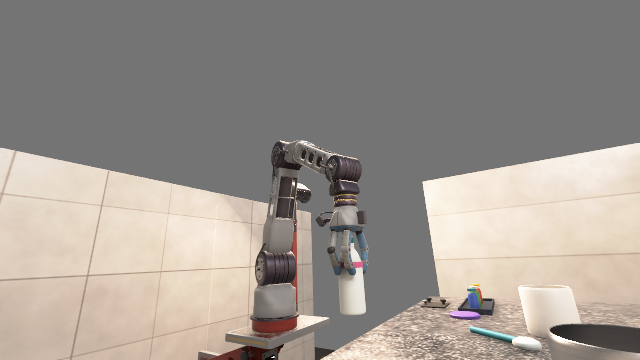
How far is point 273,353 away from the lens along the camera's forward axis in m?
0.953

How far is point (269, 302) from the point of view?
908 millimetres

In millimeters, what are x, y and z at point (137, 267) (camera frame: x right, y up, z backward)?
(-1027, -492, -1506)

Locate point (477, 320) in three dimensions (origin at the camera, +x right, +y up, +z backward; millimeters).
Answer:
(571, -510, -971)

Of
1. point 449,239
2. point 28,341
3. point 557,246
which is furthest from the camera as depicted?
point 449,239

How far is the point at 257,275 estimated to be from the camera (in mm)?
988

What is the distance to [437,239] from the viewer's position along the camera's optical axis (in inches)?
84.69

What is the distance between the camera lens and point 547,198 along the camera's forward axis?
1.828m

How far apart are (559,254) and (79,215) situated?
2.798 meters

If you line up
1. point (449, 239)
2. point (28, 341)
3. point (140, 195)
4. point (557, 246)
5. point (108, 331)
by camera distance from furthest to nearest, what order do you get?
1. point (449, 239)
2. point (557, 246)
3. point (140, 195)
4. point (108, 331)
5. point (28, 341)

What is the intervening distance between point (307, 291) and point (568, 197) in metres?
2.247

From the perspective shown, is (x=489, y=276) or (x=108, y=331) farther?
(x=489, y=276)

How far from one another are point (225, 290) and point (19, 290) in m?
1.053

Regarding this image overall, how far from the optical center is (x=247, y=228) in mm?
2219

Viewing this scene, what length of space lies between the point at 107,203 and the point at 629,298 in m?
2.969

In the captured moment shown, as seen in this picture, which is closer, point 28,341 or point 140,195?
point 28,341

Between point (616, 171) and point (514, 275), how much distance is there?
892 mm

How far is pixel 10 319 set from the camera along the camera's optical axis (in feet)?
3.594

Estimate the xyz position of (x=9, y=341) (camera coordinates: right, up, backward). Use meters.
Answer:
(-1.256, -0.653, -1.083)

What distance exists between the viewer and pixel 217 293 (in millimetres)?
1883

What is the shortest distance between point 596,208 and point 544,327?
149.1 centimetres

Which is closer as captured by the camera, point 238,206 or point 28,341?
point 28,341

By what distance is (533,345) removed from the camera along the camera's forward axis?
0.642 metres
